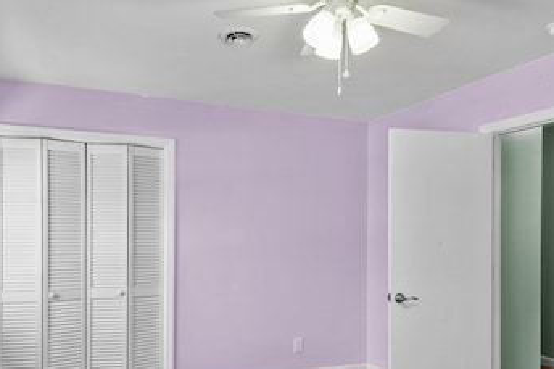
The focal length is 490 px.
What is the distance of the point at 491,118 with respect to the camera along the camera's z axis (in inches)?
138

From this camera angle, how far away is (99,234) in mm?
3586

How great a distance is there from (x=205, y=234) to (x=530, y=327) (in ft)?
8.79

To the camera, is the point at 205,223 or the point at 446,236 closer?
the point at 446,236

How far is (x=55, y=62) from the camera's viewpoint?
310cm

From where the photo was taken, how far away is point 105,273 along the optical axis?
3576 millimetres

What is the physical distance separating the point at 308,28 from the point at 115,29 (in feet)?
3.68

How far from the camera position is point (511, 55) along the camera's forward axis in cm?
312

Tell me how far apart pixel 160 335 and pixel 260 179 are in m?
1.55

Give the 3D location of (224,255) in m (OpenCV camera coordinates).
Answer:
(-0.44, 0.60, 4.04)

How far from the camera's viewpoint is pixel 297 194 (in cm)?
441

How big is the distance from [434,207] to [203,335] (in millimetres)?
2047

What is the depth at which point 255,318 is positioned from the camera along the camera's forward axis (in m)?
4.11

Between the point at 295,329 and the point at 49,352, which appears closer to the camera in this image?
the point at 49,352

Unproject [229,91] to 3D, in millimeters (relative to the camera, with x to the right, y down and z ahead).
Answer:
(-368, -690, 3784)

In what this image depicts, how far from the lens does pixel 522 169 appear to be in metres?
3.92

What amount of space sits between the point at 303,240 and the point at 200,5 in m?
2.47

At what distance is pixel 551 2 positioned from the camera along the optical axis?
243 cm

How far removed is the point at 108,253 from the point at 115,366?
85 cm

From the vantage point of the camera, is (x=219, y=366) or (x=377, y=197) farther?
(x=377, y=197)

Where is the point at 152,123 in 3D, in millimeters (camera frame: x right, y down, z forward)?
(-990, -469, 3887)

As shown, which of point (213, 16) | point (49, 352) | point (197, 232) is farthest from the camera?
point (197, 232)

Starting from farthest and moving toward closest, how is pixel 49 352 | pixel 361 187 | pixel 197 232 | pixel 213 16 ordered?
pixel 361 187 > pixel 197 232 > pixel 49 352 > pixel 213 16
